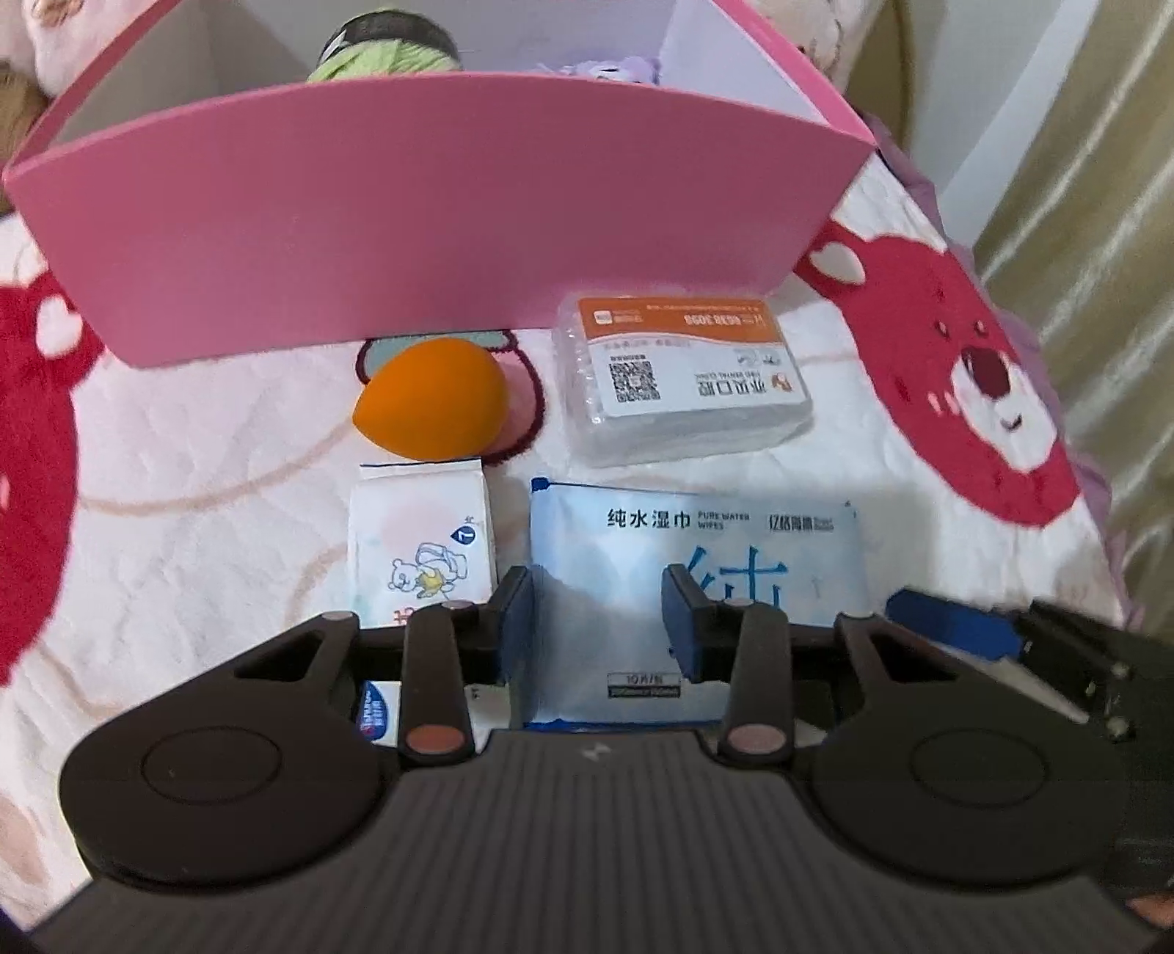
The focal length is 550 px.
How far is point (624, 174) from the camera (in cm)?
14.8
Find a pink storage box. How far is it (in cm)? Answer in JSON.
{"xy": [213, 203], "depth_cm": 11.5}
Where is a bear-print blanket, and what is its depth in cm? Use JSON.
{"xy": [173, 508], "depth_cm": 14.8}
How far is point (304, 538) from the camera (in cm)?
15.9
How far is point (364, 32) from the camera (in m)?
0.174
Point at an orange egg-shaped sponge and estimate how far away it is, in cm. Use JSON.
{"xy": [438, 402], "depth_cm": 15.6}
